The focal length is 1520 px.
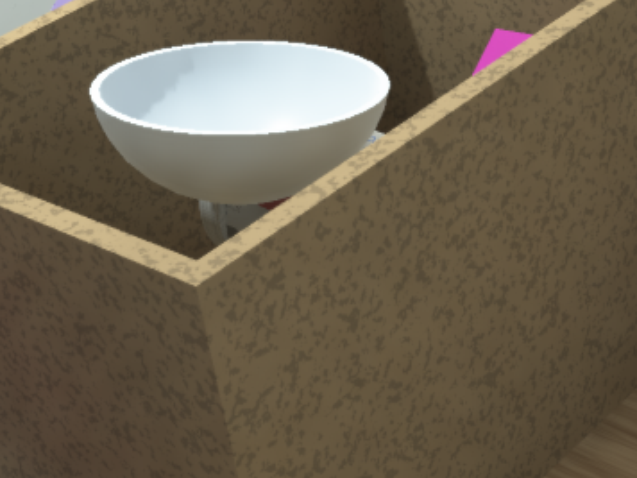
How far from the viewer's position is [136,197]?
648mm

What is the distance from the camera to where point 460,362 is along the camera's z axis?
51.6 cm

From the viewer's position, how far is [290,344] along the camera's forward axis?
0.45 m

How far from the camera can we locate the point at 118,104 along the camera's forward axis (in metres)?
0.56

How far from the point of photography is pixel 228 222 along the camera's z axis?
0.59 m

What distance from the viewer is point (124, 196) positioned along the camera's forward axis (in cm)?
64.2

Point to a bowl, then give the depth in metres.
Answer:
(240, 102), 0.592 metres
